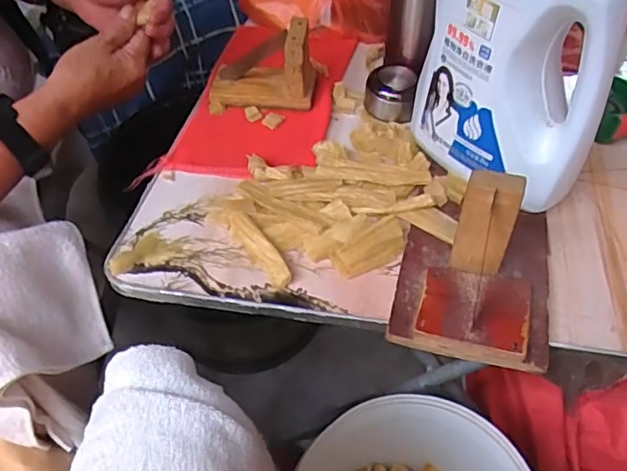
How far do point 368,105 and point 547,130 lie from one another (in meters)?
0.225

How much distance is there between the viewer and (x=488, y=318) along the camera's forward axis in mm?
412

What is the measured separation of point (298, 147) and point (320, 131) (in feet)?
0.128

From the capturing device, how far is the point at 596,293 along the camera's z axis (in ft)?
1.496

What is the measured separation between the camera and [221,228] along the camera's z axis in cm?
51.8

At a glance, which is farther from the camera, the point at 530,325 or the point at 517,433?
the point at 517,433

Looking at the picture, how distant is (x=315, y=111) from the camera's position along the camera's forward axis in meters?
0.628

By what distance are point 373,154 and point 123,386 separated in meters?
0.318

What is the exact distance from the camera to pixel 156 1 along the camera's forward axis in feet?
1.969

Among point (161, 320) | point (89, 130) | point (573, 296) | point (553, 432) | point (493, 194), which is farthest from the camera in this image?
point (161, 320)

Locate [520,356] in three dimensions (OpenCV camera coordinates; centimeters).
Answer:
(14.7, 8.6, 39.8)

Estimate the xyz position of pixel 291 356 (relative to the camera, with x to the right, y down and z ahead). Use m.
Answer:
(-0.038, 0.207, 0.985)

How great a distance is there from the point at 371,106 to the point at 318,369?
0.524m

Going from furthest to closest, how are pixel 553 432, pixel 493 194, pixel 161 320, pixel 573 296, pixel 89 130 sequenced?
1. pixel 161 320
2. pixel 89 130
3. pixel 553 432
4. pixel 573 296
5. pixel 493 194

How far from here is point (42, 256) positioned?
535 millimetres

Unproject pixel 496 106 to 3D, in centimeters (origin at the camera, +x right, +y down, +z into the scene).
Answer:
(14.7, -10.3, 45.1)

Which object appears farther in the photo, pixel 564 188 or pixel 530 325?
pixel 564 188

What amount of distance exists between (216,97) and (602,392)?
665 millimetres

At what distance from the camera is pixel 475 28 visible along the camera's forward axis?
16.87 inches

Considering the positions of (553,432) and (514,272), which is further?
(553,432)

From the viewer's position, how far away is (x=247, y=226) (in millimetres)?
502

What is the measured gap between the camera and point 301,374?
0.982 metres

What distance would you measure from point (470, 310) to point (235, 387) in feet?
2.006
